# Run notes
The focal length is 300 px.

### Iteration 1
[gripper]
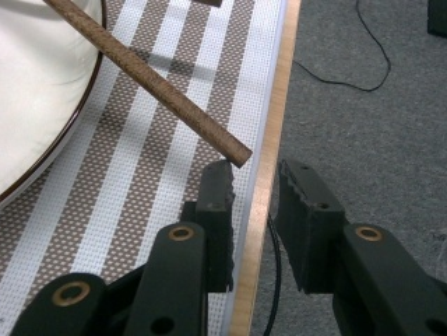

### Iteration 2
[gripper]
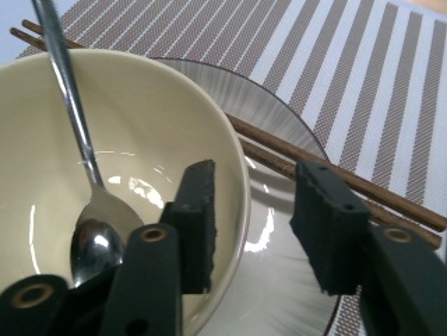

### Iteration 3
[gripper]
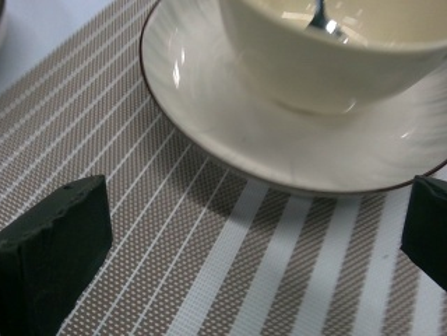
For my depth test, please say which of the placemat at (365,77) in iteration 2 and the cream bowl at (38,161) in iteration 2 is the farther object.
Comparing how far the placemat at (365,77) in iteration 2 and the cream bowl at (38,161) in iteration 2 are from the camera, the farther is the placemat.

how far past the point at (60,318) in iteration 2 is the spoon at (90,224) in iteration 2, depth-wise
The range offset of the spoon at (90,224) in iteration 2 beyond the point at (60,318) in iteration 2 is 7 cm.

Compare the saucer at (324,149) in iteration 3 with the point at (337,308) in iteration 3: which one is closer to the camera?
In the comparison between the saucer at (324,149) in iteration 3 and the point at (337,308) in iteration 3, the closer to the camera is the point at (337,308) in iteration 3.

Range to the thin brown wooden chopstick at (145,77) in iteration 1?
The thin brown wooden chopstick at (145,77) in iteration 1 has a depth from the camera of 9 cm.

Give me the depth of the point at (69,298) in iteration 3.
The point at (69,298) in iteration 3 has a depth from the camera of 7 cm.

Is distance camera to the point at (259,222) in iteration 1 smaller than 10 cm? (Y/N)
N

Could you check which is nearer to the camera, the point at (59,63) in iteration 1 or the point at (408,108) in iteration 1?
Out of the point at (59,63) in iteration 1 and the point at (408,108) in iteration 1, closest to the camera is the point at (59,63) in iteration 1.

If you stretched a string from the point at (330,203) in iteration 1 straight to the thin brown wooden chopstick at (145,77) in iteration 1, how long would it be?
The distance from the point at (330,203) in iteration 1 to the thin brown wooden chopstick at (145,77) in iteration 1 is 6 cm.

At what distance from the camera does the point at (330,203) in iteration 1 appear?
Looking through the camera, the point at (330,203) in iteration 1 is about 7 cm away.

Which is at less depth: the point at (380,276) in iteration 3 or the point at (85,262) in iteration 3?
For the point at (380,276) in iteration 3 versus the point at (85,262) in iteration 3, closer to the camera is the point at (85,262) in iteration 3.

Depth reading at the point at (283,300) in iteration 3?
The picture puts the point at (283,300) in iteration 3 at a depth of 13 cm.

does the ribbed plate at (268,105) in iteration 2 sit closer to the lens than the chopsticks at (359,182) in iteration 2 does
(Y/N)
N

